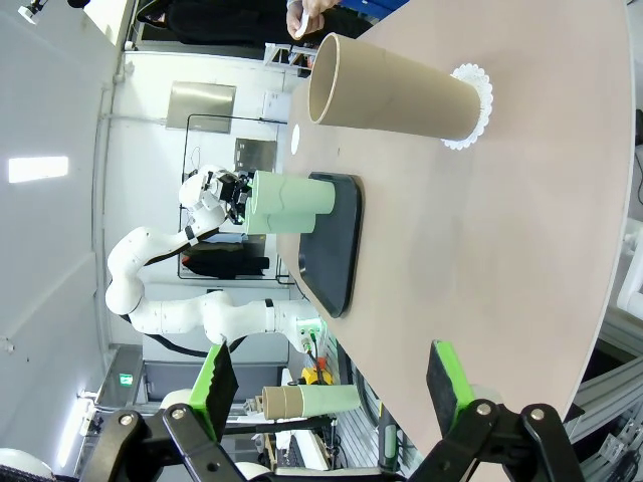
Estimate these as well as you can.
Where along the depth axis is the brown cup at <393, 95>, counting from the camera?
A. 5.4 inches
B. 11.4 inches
B
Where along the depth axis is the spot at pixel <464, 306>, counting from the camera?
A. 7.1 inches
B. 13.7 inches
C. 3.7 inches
B
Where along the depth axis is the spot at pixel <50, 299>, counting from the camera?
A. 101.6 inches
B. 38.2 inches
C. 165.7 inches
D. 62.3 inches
A
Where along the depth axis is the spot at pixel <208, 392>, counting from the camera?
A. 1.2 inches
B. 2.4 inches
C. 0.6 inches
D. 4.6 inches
D
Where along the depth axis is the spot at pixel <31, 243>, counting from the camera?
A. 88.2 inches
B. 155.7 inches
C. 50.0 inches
A
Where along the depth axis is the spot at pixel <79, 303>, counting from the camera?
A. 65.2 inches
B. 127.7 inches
B
